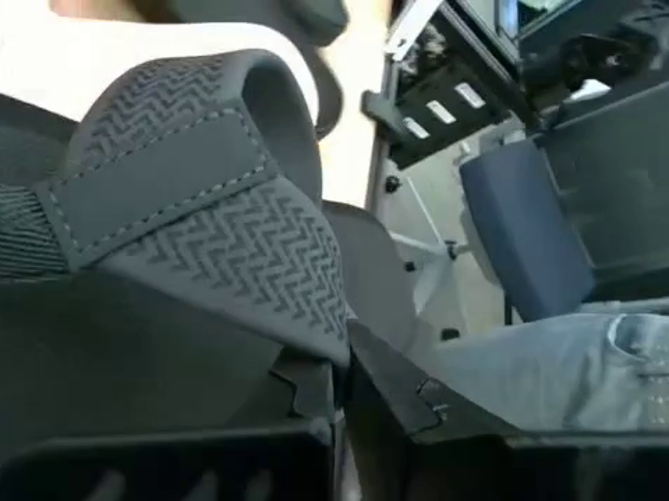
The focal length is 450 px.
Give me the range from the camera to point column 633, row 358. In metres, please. 0.651 metres.
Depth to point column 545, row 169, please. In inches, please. 61.0 inches.
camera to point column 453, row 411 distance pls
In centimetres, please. 6.4 centimetres.
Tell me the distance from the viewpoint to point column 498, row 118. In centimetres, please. 63.5 centimetres.
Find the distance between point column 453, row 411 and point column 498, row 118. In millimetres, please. 639 millimetres.
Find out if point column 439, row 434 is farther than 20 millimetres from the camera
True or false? True.
